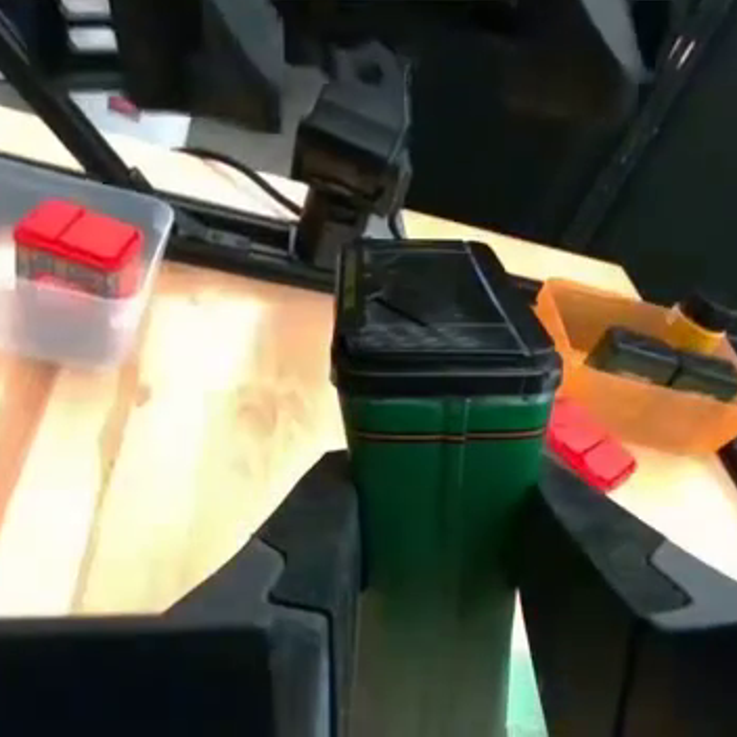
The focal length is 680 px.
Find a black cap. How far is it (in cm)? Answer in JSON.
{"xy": [702, 308], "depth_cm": 55.9}
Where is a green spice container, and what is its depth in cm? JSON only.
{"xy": [447, 363], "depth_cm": 8.9}
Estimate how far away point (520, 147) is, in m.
1.319
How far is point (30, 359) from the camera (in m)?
0.429
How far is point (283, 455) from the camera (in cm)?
43.9
